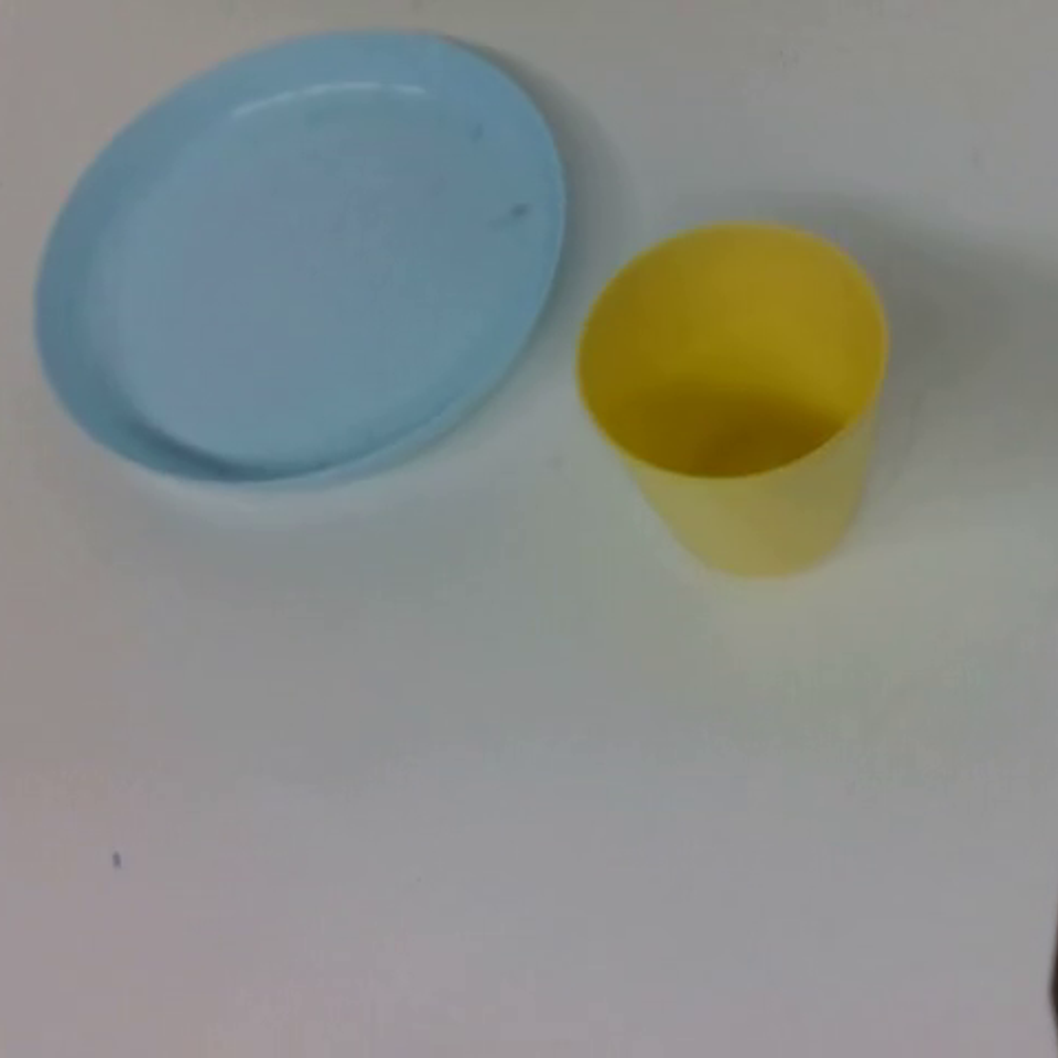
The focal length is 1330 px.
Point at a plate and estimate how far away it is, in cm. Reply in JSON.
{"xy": [300, 265], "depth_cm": 45.8}
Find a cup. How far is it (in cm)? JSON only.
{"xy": [732, 353], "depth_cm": 38.0}
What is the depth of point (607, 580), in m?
0.39
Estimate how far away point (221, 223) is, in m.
0.47
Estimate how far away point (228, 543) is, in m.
0.42
